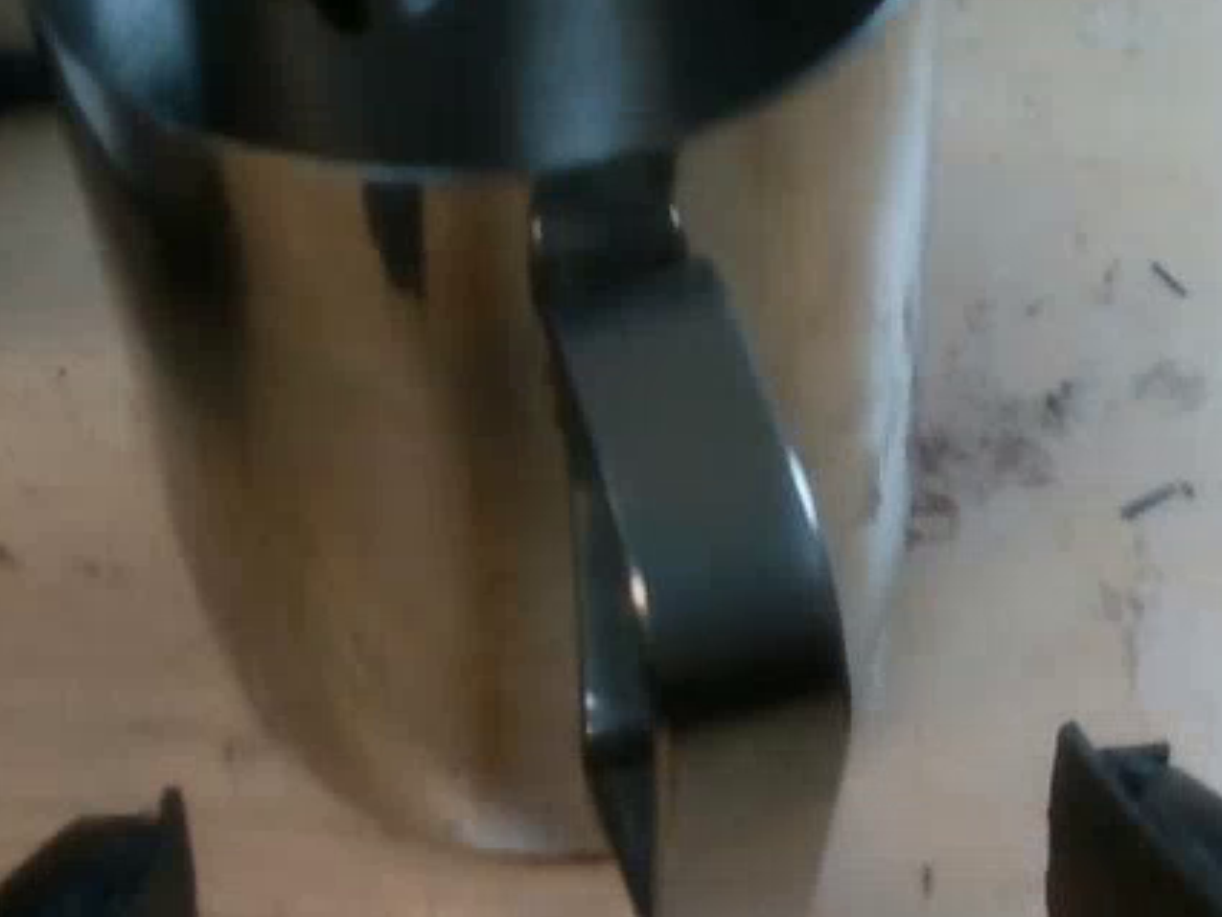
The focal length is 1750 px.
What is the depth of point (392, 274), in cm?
12.1
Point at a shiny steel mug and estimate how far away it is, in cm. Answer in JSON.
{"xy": [501, 332], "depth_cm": 12.4}
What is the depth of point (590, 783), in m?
0.167
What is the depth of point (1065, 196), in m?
0.247
